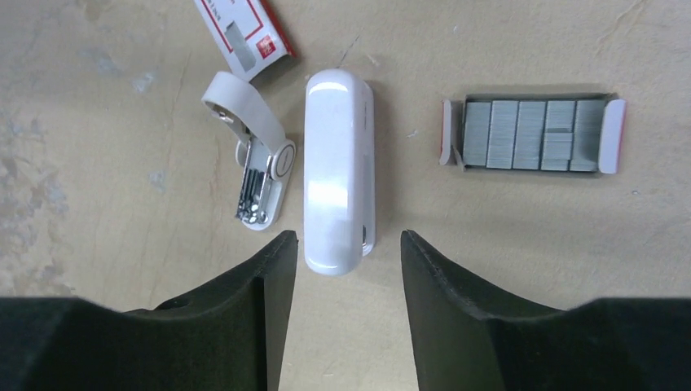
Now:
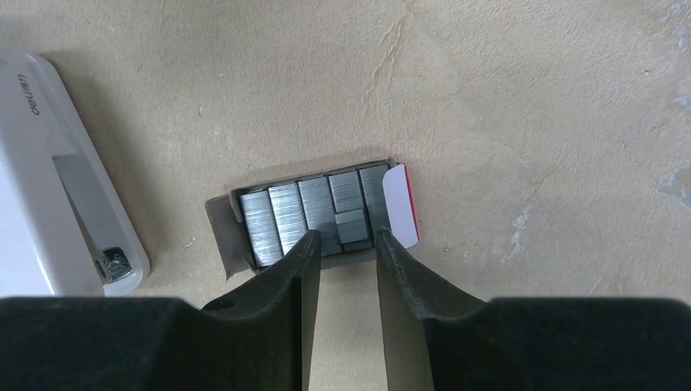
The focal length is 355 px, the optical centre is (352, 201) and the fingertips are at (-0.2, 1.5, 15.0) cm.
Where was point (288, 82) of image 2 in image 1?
[535, 16]
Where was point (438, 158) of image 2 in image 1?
[656, 106]
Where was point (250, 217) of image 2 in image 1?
[469, 123]
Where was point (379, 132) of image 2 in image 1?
[605, 72]
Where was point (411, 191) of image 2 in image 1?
[623, 130]
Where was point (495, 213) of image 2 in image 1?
out of view
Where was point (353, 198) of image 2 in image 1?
[564, 123]
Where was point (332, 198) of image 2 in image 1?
[544, 120]
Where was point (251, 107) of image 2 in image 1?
[496, 33]
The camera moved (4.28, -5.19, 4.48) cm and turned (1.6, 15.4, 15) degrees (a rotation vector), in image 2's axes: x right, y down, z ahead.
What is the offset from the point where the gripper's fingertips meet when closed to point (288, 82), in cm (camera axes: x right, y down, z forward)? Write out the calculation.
Match in image 1: (535, 16)
Lens distortion: small
With the camera's turn undone = (535, 16) rotated by (-1.6, -15.4, -15) degrees = (380, 16)
Parallax in x = 380 - 288 = 92 px
Pixels from centre = 380 - 352 = 28 px
Depth = (focal length * move right - pixels from centre * move ahead) / parallax = (355 * 4.28 - 28 * 4.48) / 92 = (1519.4 - 125.44) / 92 = 1393.96 / 92 = 15.2 cm
Right of the camera = (x - centre x) * depth / focal length = (288 - 352) * 15.2 / 355 = -2.7 cm
Down from the camera = (y - centre y) * depth / focal length = (82 - 201) * 15.2 / 355 = -5.1 cm
Offset = (right, down, depth) - fingertips = (-2.7, -5.1, 15.2) - (-0.2, 1.5, 15.0) = (-2.5, -6.6, 0.2) cm
If I closed now, would that point be between the fingertips? no
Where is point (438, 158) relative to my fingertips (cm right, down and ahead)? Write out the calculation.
Match in image 1: (656, 106)
Lens distortion: small
With the camera's turn undone = (656, 106) rotated by (-1.6, -15.4, -15) degrees = (492, 78)
Parallax in y = 78 - 158 = -80 px
Pixels from centre = 78 - 201 = -123 px
Depth = (focal length * move down - pixels from centre * move ahead) / parallax = (355 * (-5.19) - (-123) * 4.48) / (-80) = (-1842.45 - (-551.04)) / (-80) = -1291.41 / (-80) = 16.1 cm
Right of the camera = (x - centre x) * depth / focal length = (438 - 352) * 16.1 / 355 = 3.9 cm
Down from the camera = (y - centre y) * depth / focal length = (158 - 201) * 16.1 / 355 = -2.0 cm
Offset = (right, down, depth) - fingertips = (3.9, -2.0, 16.1) - (-0.2, 1.5, 15.0) = (4.1, -3.5, 1.1) cm
If I closed now, would that point be between the fingertips? no
